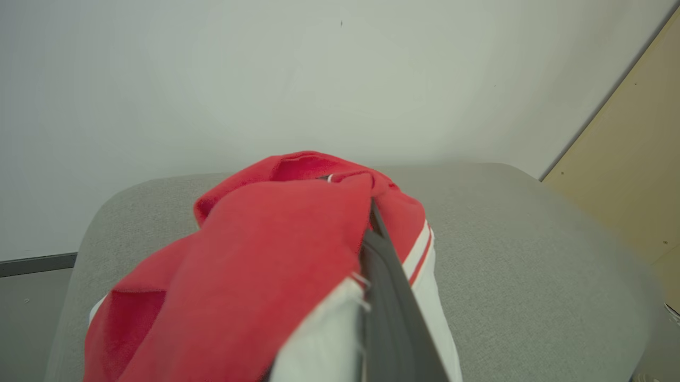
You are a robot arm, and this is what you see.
How far does the point at 205,96 sit from the point at 296,56 in mm? Roughly is fine.
168 mm
Check whether the point at 624,26 lies at a greater depth than the point at 338,40.
Yes
Tell me if the point at 373,143 is farther away than the point at 296,56.
Yes
Roughly how much farther back than the point at 302,13 is the point at 487,35 in mm? Roughly is fine.
110 mm
From where this photo was taken, how far away is the point at 205,96 in mm? Roughly is fine.
442 mm
